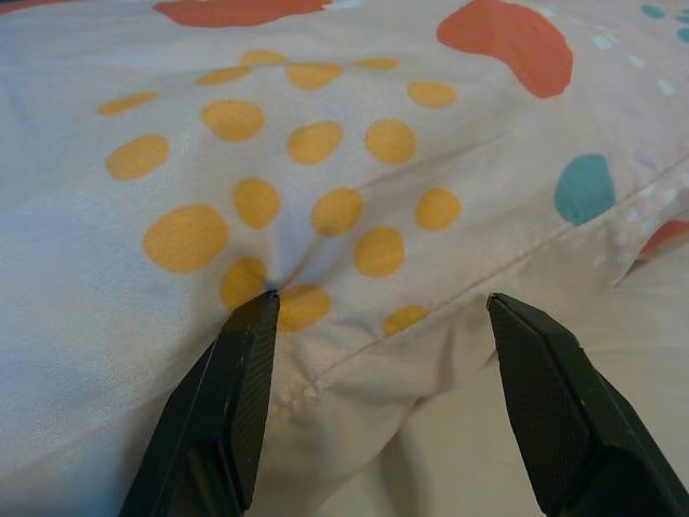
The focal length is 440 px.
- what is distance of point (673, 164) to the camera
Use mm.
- 174mm
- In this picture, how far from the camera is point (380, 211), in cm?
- 11.3cm
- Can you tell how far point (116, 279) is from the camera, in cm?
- 8.8cm
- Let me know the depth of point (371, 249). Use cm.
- 11.5cm
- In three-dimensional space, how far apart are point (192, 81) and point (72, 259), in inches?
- 2.1in
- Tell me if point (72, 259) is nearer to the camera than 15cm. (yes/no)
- Yes
